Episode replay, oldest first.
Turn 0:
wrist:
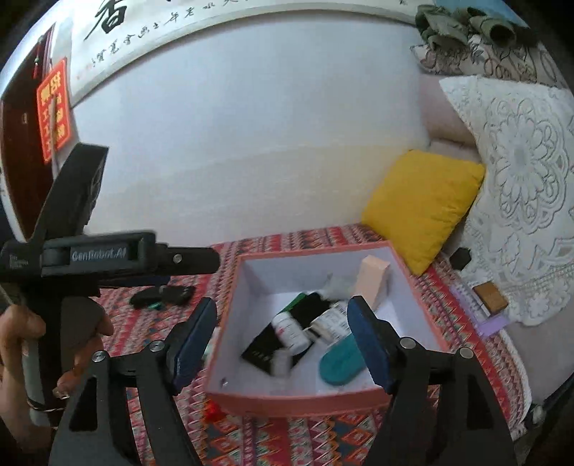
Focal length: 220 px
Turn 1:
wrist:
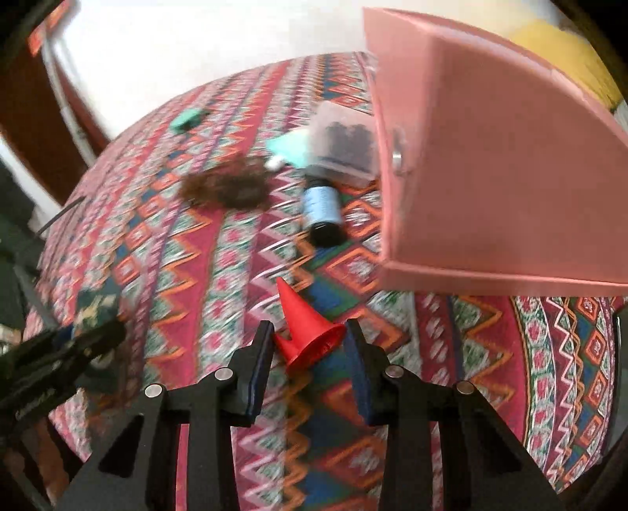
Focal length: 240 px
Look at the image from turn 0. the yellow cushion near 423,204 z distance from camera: 21 in
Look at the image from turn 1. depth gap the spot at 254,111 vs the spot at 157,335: 5 in
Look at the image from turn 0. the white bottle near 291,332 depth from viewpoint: 15 in
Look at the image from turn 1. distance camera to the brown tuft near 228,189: 8 in
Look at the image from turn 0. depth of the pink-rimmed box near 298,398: 8 in
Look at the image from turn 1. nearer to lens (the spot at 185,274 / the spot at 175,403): The spot at 175,403
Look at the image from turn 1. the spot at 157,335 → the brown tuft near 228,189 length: 5 in
